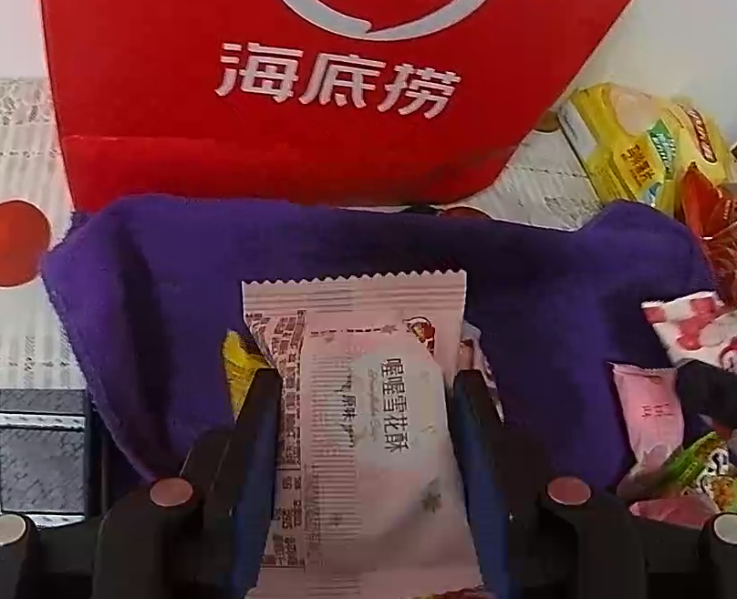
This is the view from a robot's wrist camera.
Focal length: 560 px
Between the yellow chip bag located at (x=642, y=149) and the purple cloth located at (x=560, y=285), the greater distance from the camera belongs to the yellow chip bag.
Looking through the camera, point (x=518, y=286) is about 28.0 cm away.
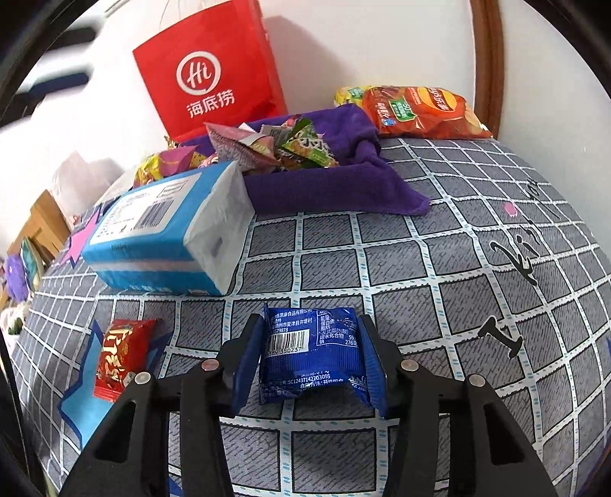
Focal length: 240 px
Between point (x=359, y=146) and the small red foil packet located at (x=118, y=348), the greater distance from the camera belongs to point (x=359, y=146).
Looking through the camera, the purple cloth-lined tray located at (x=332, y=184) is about 17.0 cm away.
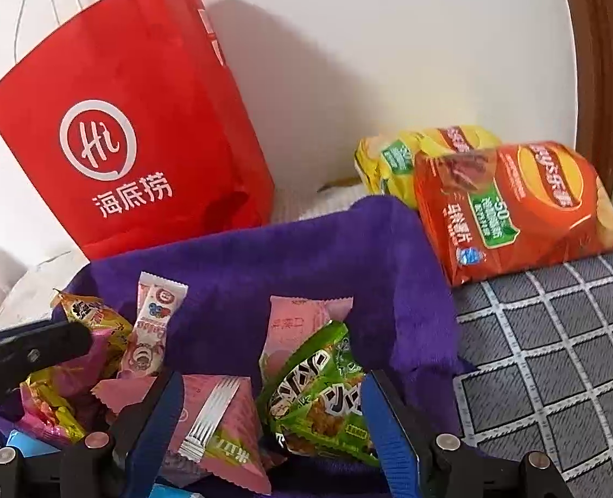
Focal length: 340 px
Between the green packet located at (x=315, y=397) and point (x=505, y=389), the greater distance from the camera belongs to point (x=505, y=389).
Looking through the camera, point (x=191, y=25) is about 22.0 cm away.
